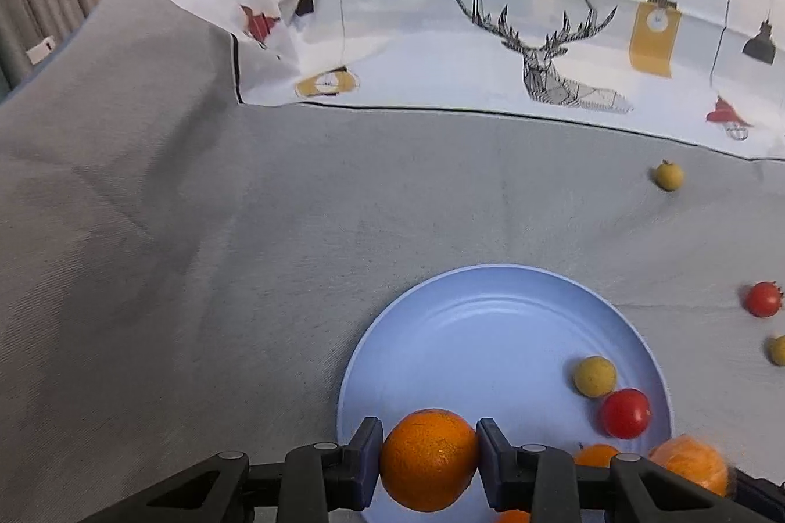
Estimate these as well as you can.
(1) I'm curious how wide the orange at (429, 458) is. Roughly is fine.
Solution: About 3 cm, judging by the image.
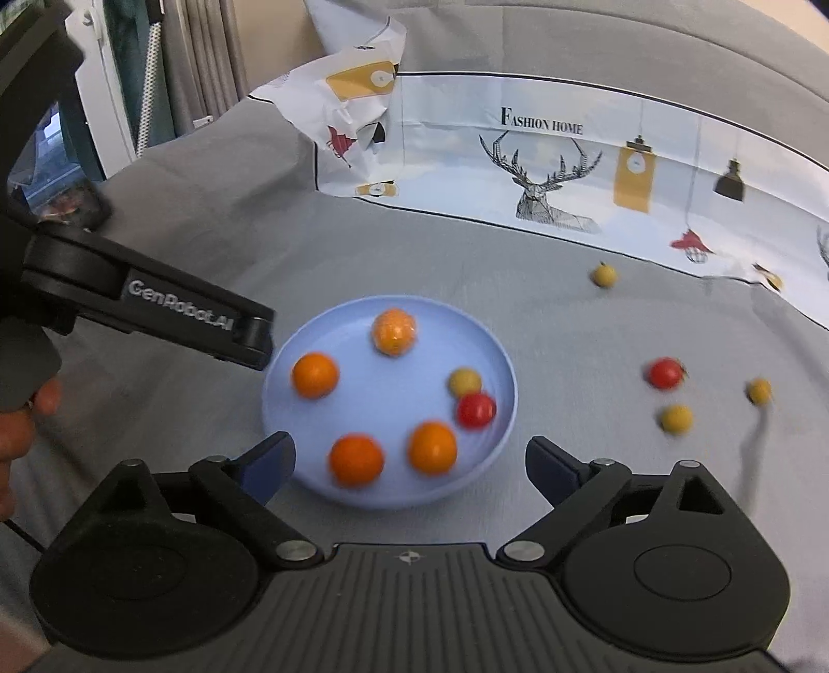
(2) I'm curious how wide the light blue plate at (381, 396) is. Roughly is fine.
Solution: About 19 cm, judging by the image.
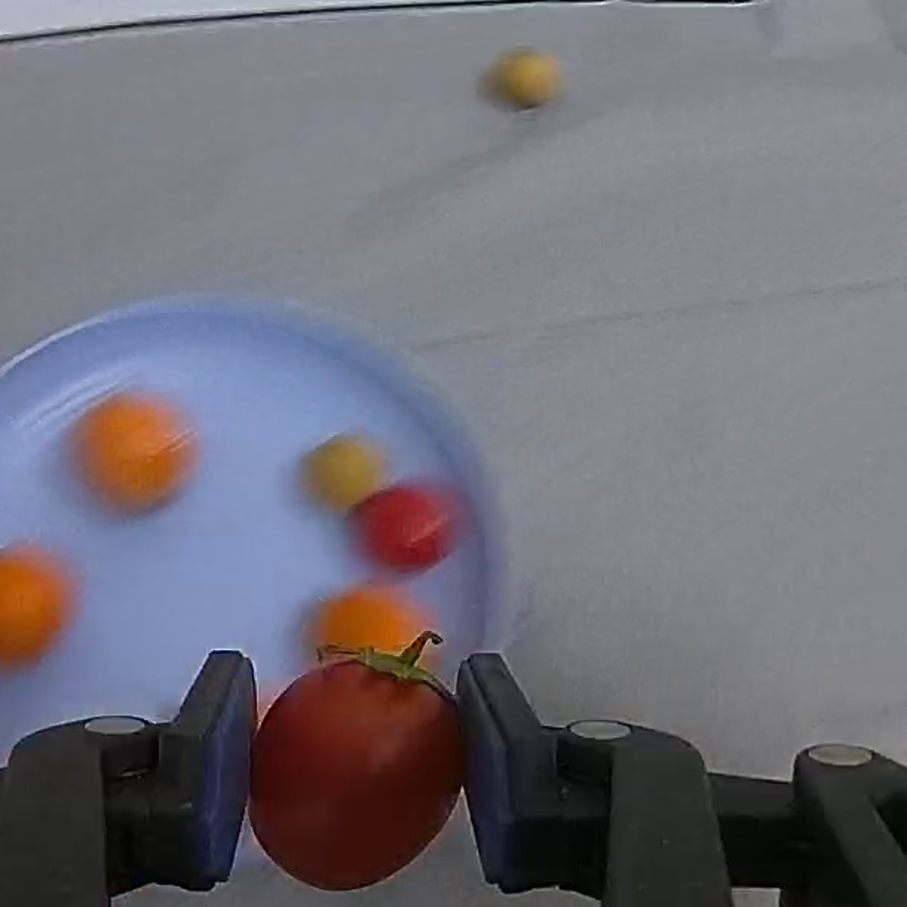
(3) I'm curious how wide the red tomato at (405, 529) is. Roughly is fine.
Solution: About 3 cm, judging by the image.
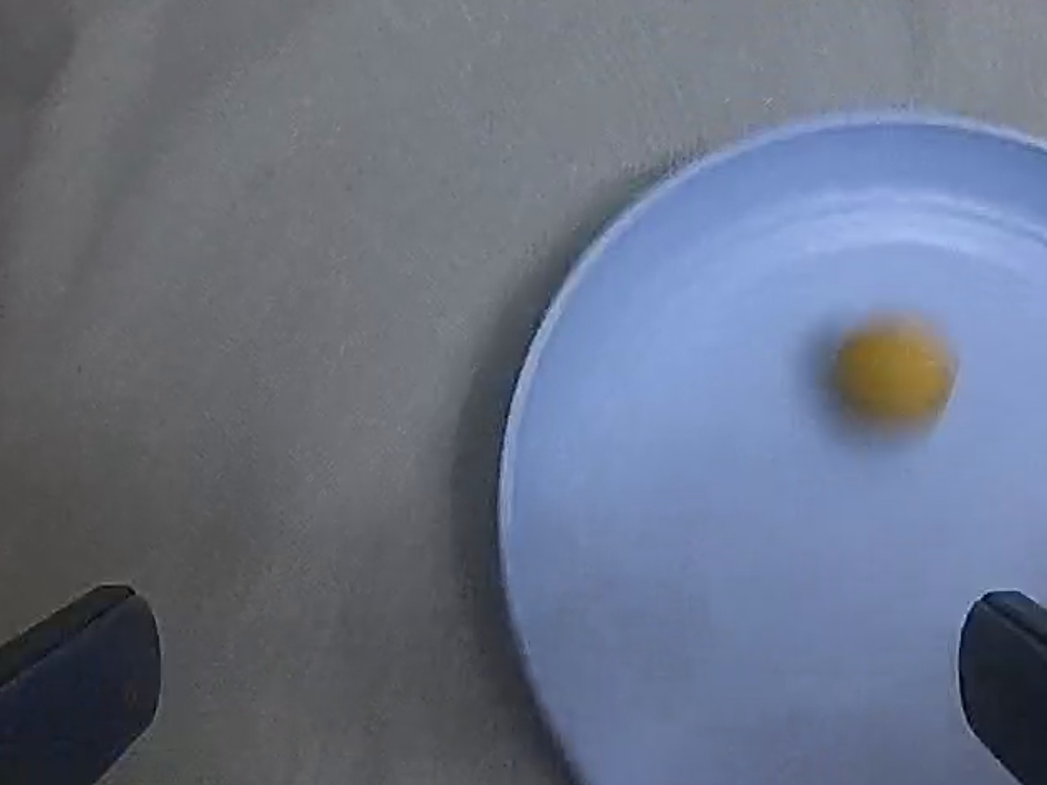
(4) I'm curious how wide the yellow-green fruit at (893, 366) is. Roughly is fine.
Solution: About 3 cm, judging by the image.
